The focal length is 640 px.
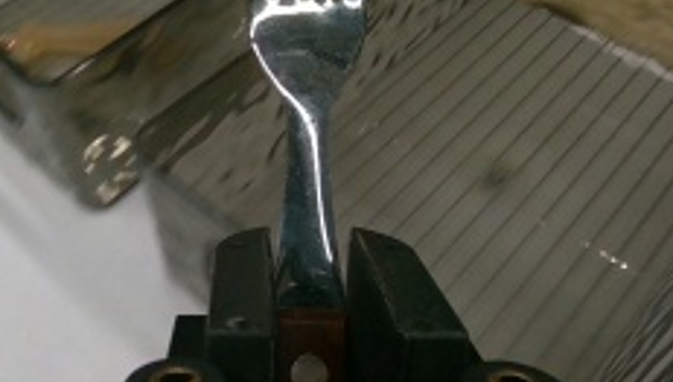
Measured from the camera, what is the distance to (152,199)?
0.198 m

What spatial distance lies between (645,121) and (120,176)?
238 millimetres

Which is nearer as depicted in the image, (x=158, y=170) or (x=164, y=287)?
(x=158, y=170)

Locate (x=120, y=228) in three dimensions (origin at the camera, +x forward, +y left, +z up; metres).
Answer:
(0.256, 0.091, -0.016)

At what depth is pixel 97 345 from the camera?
22.5 cm

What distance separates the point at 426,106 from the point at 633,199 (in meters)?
0.096

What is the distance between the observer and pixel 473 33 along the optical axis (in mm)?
341

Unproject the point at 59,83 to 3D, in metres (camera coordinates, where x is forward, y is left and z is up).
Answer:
(0.201, 0.092, 0.036)

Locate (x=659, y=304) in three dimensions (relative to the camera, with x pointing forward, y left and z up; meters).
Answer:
(0.245, -0.115, -0.042)

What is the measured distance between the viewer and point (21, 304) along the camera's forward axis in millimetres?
231

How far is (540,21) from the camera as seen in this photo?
35.0 centimetres

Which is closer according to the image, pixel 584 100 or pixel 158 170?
pixel 158 170

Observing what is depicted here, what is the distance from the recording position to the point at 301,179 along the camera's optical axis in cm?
9.8

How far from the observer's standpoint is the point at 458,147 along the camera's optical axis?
0.295 metres

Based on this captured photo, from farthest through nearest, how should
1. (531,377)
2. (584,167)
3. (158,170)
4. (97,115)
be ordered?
(584,167)
(97,115)
(158,170)
(531,377)

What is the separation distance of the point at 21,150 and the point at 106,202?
53 millimetres

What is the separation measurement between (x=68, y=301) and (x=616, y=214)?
22.6 centimetres

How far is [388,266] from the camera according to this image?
8.8cm

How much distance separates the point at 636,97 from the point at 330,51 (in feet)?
0.828

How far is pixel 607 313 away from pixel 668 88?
131mm

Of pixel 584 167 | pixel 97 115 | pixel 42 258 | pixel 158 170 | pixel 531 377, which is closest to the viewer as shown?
pixel 531 377

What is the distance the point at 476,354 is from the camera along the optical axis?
74mm

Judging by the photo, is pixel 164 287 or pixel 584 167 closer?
pixel 164 287
